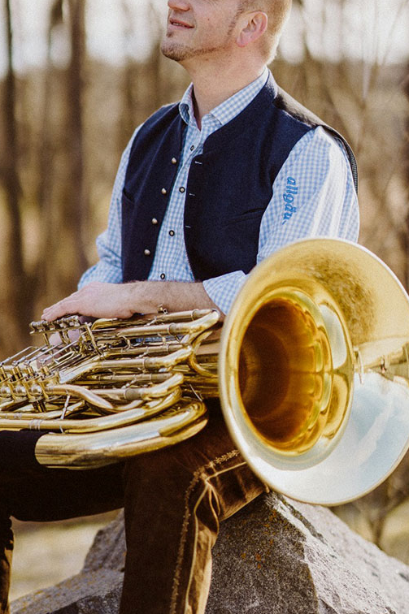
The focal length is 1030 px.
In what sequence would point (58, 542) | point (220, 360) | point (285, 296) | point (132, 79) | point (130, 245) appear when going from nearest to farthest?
point (220, 360) → point (285, 296) → point (130, 245) → point (58, 542) → point (132, 79)

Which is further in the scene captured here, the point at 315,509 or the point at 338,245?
the point at 315,509

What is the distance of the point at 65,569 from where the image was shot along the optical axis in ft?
23.4

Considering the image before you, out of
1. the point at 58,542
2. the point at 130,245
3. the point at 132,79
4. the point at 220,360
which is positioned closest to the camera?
the point at 220,360

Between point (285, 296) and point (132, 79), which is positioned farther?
point (132, 79)

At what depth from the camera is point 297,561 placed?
113 inches

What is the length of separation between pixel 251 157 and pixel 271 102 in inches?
8.2

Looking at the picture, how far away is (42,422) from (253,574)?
0.83 metres

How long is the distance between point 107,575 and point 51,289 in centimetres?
1056

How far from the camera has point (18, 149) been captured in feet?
43.5

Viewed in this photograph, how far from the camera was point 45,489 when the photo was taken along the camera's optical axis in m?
2.78

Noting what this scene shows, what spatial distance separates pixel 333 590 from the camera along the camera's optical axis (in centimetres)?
288

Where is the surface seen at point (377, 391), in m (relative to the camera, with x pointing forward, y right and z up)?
(2.81, 0.47, -0.23)

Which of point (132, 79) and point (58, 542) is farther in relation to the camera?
point (132, 79)

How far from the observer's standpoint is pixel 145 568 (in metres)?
2.38

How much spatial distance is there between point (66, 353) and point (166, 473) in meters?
0.56

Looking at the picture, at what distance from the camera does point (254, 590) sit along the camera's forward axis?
9.50 ft

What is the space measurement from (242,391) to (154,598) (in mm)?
629

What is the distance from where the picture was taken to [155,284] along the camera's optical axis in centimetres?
287

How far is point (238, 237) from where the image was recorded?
9.76ft

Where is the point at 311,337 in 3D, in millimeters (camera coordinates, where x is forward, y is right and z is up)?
(2825, 290, -83)

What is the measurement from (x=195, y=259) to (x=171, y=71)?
10.5 metres

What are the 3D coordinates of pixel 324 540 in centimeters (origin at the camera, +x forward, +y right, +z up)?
(314, 37, -71)
